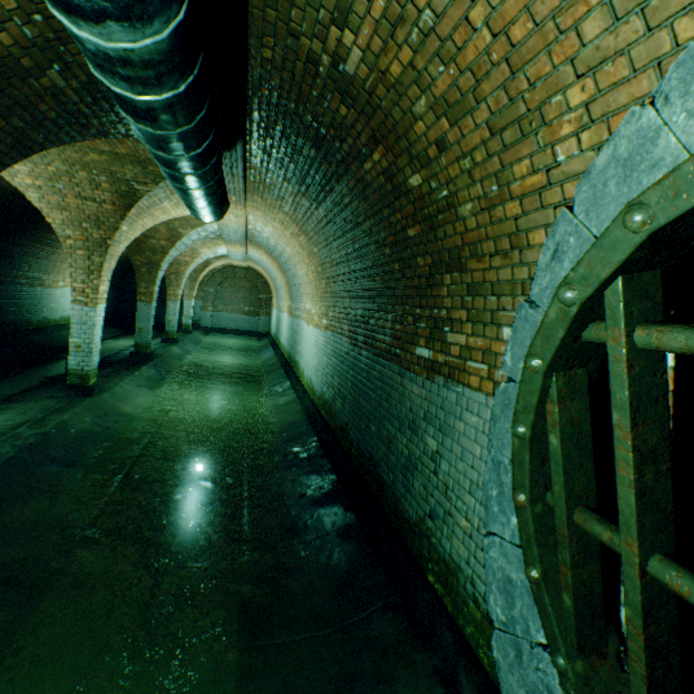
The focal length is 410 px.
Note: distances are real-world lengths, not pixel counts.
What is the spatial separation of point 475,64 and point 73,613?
4996 mm

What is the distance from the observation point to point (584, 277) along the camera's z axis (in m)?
1.25

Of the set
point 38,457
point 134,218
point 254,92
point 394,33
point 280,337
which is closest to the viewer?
point 394,33

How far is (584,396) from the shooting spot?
1579 mm

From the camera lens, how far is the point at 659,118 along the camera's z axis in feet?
4.19

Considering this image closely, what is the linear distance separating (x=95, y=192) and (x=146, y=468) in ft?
16.0

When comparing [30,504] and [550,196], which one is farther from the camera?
[30,504]

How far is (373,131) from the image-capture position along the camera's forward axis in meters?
3.36

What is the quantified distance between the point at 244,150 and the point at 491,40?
4.11m

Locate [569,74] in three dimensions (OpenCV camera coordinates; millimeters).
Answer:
(933, -1151, 1723)

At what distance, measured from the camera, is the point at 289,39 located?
2.97 m

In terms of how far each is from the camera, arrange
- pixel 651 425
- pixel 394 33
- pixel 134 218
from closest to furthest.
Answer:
pixel 651 425, pixel 394 33, pixel 134 218

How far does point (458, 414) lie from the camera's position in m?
3.18

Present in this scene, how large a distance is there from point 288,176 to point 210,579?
5122mm

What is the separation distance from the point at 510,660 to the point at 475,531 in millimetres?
896

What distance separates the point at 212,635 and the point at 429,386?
2.77 metres

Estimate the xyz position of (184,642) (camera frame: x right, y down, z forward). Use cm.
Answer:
(-132, 239, 342)

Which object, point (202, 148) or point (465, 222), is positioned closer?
point (465, 222)

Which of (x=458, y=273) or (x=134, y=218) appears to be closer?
(x=458, y=273)

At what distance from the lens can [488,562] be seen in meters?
2.23

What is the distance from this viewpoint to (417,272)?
3.88m

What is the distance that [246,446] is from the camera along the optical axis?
7.64 metres

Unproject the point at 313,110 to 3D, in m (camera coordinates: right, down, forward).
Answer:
(-0.31, -2.21, 3.77)
